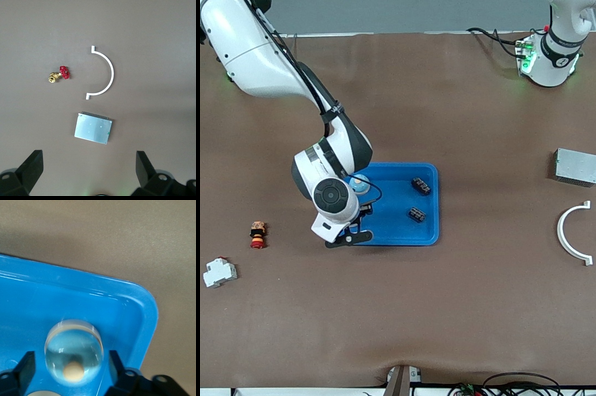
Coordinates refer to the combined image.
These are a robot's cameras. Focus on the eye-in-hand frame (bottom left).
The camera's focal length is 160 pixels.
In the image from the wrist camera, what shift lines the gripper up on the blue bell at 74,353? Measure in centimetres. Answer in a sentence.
For the TCP to aim directly at the blue bell at 74,353, the required in-plane correction is 0.3 centimeters to the right and 1.0 centimeters up.
